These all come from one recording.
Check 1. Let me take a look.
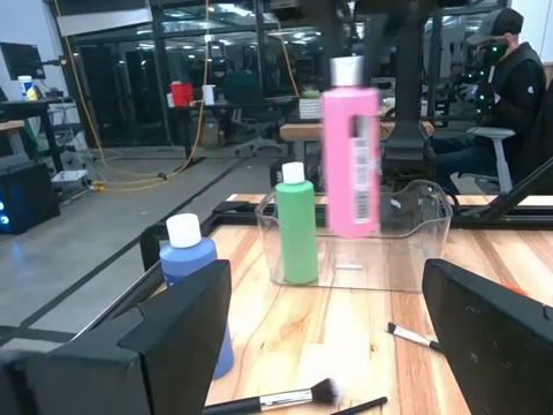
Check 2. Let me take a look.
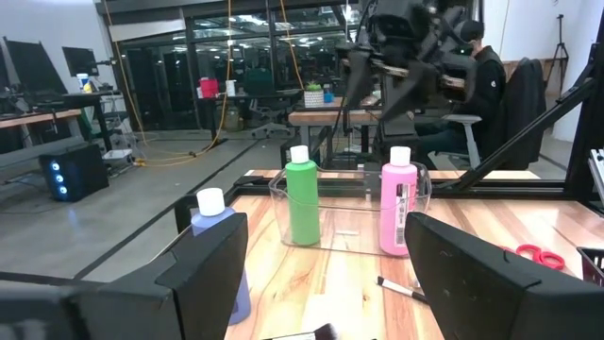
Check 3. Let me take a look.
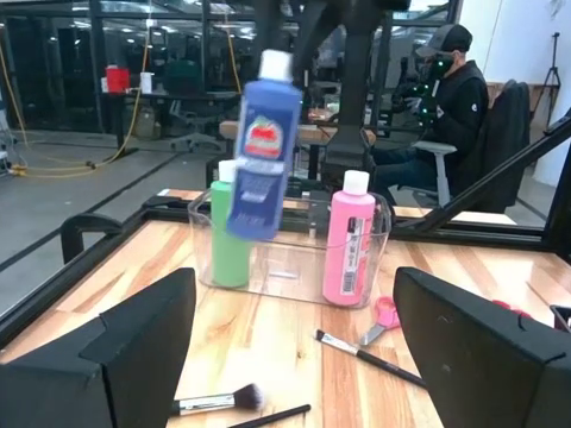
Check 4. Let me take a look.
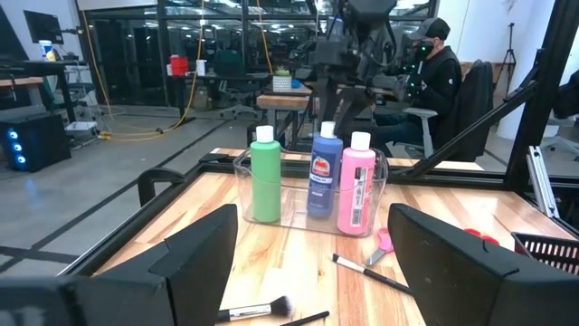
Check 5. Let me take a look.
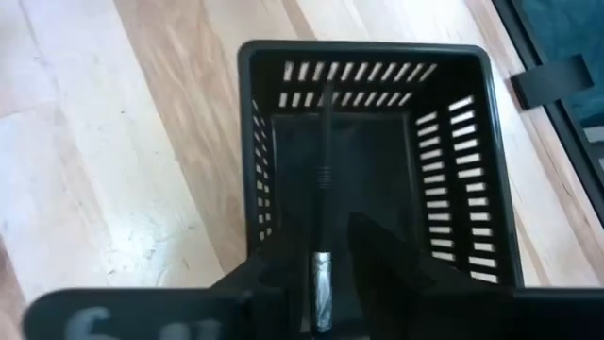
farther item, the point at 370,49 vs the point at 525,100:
The point at 525,100.
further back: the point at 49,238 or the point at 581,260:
The point at 581,260.
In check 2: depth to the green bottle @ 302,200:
0.49 meters.
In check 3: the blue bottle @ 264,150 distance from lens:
0.33 meters.
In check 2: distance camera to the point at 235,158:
3.95 meters.
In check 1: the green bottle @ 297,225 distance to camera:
0.48 meters.
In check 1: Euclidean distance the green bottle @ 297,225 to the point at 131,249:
2.40 meters.
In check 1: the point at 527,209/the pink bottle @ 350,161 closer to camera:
The pink bottle @ 350,161.
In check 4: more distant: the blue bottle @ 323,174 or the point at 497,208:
The point at 497,208.
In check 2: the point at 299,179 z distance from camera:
0.47 meters.
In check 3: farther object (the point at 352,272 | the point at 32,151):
The point at 32,151.
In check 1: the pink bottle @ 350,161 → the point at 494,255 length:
0.36 meters.
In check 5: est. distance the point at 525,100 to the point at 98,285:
0.28 meters.
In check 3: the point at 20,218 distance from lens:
2.68 meters.
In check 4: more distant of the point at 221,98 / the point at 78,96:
The point at 221,98.
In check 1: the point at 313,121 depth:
2.02 meters.
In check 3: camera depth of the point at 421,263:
0.61 meters.
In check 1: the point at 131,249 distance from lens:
2.63 meters.
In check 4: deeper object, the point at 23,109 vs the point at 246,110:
The point at 246,110.
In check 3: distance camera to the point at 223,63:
4.27 meters.
